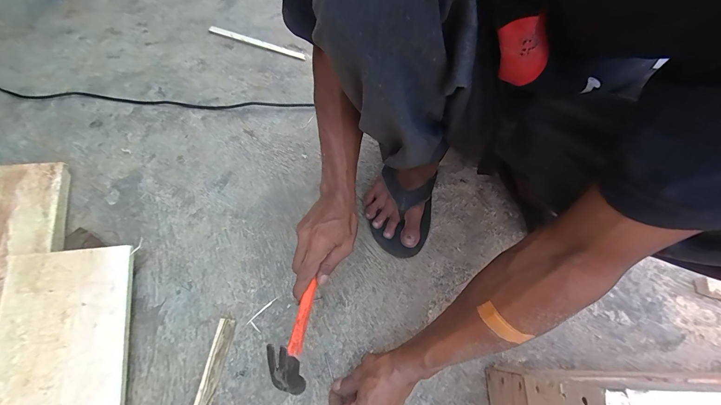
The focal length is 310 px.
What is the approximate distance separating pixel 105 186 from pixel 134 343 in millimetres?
300

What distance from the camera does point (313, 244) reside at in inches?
16.19

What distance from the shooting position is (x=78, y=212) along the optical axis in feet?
1.837

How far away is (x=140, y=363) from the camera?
1.544 feet

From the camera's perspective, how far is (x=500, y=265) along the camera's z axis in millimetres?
321

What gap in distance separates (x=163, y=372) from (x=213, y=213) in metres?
0.261

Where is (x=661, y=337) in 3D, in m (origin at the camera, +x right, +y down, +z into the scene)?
(0.478, 0.214, 0.491)

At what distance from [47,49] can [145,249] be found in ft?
1.925

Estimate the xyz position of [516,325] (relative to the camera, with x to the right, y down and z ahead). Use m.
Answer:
(0.148, 0.117, 0.294)

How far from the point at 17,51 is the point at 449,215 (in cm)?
101.7

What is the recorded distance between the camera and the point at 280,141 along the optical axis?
0.648 meters

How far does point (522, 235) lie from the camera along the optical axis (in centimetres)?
56.1

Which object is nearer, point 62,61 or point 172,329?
point 172,329

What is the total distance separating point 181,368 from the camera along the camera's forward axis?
1.543 ft

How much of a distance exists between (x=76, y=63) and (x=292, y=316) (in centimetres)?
76.3

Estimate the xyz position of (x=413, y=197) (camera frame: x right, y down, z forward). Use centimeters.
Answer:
(9.2, -0.9, 53.9)

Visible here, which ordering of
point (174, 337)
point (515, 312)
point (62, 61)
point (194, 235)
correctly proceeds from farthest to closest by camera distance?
point (62, 61) > point (194, 235) > point (174, 337) > point (515, 312)

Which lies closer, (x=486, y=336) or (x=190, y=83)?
(x=486, y=336)

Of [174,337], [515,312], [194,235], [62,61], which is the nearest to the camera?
[515,312]

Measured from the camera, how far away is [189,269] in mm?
534

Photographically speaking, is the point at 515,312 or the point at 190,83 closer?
the point at 515,312

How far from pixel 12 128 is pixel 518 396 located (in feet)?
3.263

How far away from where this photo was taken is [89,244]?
51.5 centimetres
